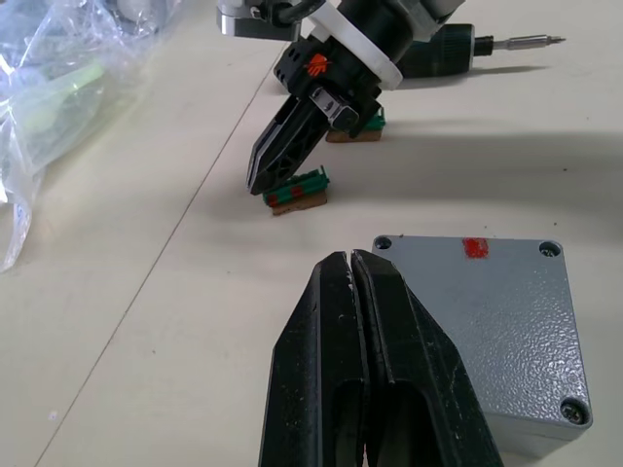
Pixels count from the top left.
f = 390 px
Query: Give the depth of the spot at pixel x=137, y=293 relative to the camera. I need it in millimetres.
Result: Approximately 267mm.
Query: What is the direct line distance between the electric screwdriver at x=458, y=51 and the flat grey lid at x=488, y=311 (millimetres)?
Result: Roughly 236mm in a straight line.
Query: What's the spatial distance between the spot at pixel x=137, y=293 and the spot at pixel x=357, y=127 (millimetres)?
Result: Around 190mm, point to point.
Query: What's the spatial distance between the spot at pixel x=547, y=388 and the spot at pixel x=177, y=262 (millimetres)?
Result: I'd say 236mm.
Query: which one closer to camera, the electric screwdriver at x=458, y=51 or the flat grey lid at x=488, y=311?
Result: The flat grey lid is the nearer one.
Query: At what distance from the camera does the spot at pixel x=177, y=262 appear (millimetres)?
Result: I'd say 276mm.
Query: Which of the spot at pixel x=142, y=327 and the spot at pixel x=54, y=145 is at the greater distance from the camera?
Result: the spot at pixel x=54, y=145
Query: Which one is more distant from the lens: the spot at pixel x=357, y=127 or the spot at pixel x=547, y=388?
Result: The spot at pixel x=357, y=127 is further.
